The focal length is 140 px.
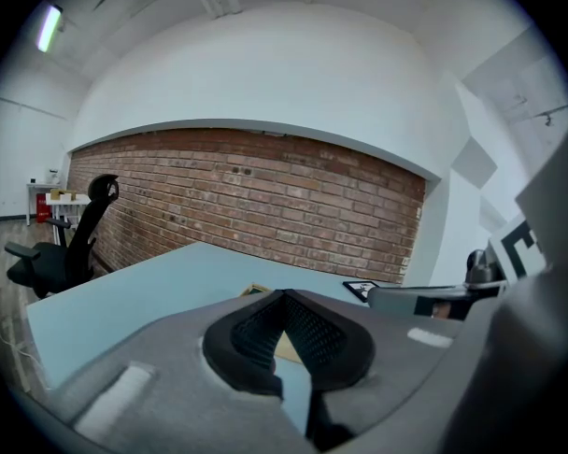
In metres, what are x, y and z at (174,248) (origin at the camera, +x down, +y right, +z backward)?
(0.144, -0.726, -0.799)

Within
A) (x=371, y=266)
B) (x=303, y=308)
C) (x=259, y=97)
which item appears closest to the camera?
(x=303, y=308)

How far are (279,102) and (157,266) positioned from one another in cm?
87.0

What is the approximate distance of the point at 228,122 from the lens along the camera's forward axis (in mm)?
602

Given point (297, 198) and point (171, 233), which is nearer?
point (297, 198)

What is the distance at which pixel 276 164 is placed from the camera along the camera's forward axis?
704 mm

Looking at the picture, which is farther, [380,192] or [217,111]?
[380,192]

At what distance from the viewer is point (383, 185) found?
26.72 inches

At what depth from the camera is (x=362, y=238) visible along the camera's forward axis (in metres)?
0.72

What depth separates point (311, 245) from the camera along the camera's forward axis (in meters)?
0.74

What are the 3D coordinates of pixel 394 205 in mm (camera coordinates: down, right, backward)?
(-118, 640, -687)

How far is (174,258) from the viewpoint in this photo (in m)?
0.51

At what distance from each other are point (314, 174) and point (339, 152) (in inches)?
7.45

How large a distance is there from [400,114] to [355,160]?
0.38 m

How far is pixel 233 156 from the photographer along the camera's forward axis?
0.71 meters

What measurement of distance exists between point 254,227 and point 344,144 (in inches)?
24.90

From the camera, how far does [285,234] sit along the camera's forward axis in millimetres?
741

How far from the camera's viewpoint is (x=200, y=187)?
0.75 m

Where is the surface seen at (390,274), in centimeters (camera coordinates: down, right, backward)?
(29.8, 66.2, -73.1)

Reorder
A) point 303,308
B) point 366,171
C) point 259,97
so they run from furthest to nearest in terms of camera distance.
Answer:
point 366,171 → point 259,97 → point 303,308

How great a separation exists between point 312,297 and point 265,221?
65.9cm

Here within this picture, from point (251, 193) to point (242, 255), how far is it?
13.15 inches

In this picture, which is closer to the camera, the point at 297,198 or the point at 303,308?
the point at 303,308
